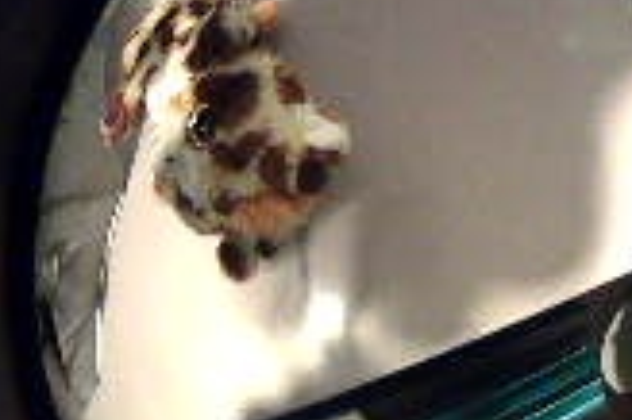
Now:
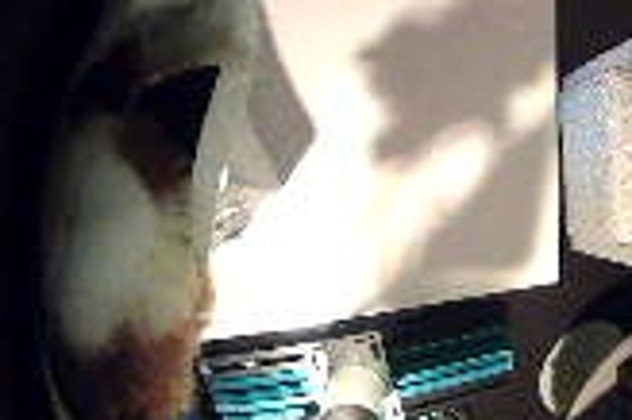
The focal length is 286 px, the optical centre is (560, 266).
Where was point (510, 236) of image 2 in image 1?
[584, 176]
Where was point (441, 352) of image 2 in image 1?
[483, 415]
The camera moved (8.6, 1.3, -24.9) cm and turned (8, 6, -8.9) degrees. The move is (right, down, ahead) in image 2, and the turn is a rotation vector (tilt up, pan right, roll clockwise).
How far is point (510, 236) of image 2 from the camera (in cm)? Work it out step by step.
Match in image 1: (584, 176)
Lens distortion: small
With the camera's turn undone = (584, 176) rotated by (-8, -6, 8.9) degrees = (564, 221)
Shift in x = 564 - 510 = 54 px
Pixels from centre = 564 - 560 = 4 px
Depth = (focal length * move right - pixels from centre * move ahead) / shift = (286 * 8.6 - 4 * (-24.9)) / 54 = (2459.6 - (-99.6)) / 54 = 2559.2 / 54 = 47.4 cm
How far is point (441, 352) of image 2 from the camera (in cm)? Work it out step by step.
Match in image 1: (483, 415)
Lens distortion: too large to triangulate
Estimated depth ~ 47.7 cm
